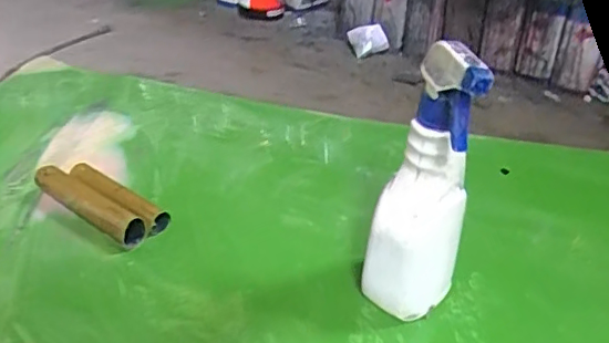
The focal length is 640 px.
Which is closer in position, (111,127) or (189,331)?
(189,331)

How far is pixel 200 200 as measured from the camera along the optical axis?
0.664 m

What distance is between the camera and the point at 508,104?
5.704 feet

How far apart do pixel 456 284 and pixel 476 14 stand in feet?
4.811

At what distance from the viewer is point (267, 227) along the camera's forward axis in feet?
2.042

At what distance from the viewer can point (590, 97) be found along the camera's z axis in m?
1.771

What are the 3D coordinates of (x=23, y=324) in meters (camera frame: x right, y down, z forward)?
(-0.231, 0.126, 0.524)

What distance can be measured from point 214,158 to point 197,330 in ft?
0.833

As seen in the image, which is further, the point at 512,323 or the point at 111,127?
the point at 111,127

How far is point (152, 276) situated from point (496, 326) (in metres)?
0.299

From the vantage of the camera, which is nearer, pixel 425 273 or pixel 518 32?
pixel 425 273

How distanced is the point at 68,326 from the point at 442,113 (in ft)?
1.123

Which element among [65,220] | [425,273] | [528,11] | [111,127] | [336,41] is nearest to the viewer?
[425,273]

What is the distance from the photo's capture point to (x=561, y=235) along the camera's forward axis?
0.639 meters

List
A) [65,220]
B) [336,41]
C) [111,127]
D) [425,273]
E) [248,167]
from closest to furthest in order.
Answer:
1. [425,273]
2. [65,220]
3. [248,167]
4. [111,127]
5. [336,41]

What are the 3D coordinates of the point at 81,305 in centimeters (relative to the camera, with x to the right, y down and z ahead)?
(-18.8, 11.3, 53.7)

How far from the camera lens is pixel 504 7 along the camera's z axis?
183.1 cm

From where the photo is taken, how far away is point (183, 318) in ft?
1.719

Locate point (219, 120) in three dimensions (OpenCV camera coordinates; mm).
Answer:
(-104, -63, 785)

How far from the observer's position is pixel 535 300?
561 millimetres

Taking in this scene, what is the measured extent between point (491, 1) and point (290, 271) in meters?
1.510

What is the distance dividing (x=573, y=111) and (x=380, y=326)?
4.780 ft

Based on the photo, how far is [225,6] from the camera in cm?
238.5
